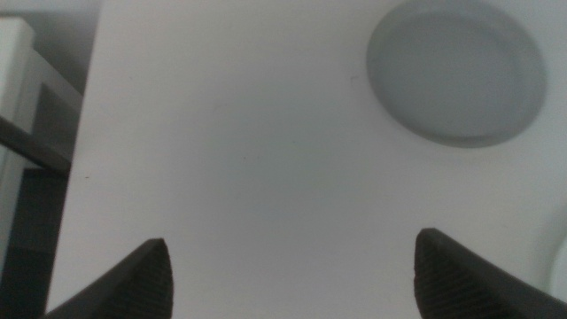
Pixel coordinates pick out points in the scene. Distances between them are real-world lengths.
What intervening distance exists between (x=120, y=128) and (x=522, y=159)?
40.5 cm

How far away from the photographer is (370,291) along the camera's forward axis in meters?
0.356

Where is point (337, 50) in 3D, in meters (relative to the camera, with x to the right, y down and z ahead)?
(0.054, -0.123, 0.444)

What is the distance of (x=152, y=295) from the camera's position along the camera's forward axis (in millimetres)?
101

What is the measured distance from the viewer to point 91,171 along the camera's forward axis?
15.77 inches

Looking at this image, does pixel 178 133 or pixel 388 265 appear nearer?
pixel 388 265

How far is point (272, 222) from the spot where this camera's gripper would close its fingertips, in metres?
0.263

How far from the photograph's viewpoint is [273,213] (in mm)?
382

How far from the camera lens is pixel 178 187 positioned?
0.393m

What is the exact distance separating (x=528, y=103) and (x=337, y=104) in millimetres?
194

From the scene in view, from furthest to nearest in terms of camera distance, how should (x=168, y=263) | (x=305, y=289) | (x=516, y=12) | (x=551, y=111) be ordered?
1. (x=516, y=12)
2. (x=551, y=111)
3. (x=305, y=289)
4. (x=168, y=263)

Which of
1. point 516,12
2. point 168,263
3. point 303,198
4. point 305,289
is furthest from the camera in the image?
point 516,12

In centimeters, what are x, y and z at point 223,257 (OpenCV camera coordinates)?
(-5.9, 8.8, 36.9)

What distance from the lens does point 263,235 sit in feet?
1.231

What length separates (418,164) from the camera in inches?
15.58

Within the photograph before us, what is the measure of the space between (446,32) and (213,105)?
26.8cm

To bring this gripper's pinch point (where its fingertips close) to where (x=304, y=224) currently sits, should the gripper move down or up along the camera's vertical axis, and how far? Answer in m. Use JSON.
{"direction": "down", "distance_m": 0.031}

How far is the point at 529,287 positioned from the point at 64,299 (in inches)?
14.98

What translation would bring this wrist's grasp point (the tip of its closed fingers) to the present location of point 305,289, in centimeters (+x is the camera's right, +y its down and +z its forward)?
(1.2, 8.5, 23.9)

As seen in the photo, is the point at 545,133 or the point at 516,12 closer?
the point at 545,133

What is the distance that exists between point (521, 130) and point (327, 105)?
7.69 inches

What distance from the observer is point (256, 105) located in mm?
422

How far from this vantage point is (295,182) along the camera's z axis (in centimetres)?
39.2

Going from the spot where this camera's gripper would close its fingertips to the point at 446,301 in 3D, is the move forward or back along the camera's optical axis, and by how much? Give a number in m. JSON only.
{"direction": "back", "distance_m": 0.020}

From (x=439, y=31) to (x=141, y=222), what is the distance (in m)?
0.374

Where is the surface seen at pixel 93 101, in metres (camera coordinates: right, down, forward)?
(-0.207, -0.064, 0.428)
